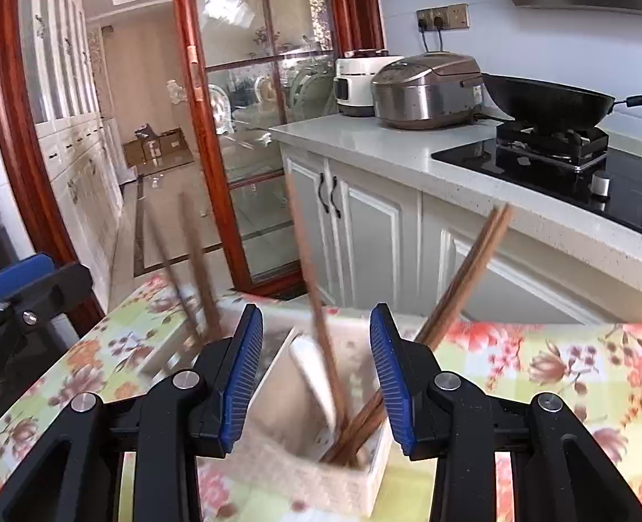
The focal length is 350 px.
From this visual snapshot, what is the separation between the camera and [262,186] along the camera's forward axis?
149.4cm

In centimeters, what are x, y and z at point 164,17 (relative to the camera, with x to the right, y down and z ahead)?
(-251.7, -384.6, 414.5)

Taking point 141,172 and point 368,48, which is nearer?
point 368,48

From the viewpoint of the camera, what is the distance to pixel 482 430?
65 mm

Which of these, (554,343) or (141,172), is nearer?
(554,343)

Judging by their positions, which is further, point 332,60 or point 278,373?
point 332,60

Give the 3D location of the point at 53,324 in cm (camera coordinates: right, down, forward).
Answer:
(-111.5, 29.6, 113.0)

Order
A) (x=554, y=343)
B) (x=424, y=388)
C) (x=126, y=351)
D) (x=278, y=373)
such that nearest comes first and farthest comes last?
(x=424, y=388), (x=278, y=373), (x=554, y=343), (x=126, y=351)

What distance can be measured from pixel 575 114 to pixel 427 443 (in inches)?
25.99

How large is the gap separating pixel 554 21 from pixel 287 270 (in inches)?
59.95

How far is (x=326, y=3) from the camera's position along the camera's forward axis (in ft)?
4.063

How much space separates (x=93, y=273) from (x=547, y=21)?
227.6 cm

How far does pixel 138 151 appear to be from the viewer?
4.697m

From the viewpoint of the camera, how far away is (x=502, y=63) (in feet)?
2.834

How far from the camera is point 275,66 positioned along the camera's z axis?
129.1 centimetres

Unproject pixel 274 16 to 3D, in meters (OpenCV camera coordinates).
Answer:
(-0.194, -1.015, 1.182)

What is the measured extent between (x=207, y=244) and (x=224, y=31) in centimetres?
146.9

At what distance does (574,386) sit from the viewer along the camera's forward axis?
27.4 centimetres

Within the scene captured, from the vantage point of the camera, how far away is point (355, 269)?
105.9cm

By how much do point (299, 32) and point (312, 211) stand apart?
82.2 cm

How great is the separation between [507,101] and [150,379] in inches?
30.21

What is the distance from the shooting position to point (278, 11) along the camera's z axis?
1180 mm

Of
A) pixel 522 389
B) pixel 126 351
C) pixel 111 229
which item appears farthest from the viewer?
pixel 111 229
